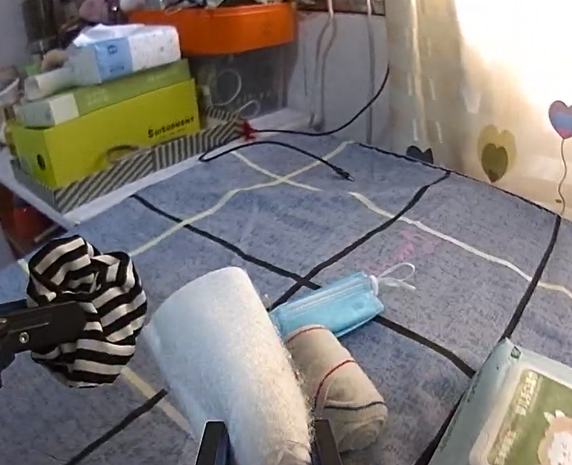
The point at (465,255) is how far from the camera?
I'd say 41.6 cm.
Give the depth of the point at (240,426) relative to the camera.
10.8 cm, roughly.
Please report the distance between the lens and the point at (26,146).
It's about 58.1 cm away.
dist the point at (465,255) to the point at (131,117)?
About 49.2 cm apart.
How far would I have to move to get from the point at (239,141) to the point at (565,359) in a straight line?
roughly 55.2 cm
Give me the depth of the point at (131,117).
The point at (131,117) sits about 62.3 cm away.
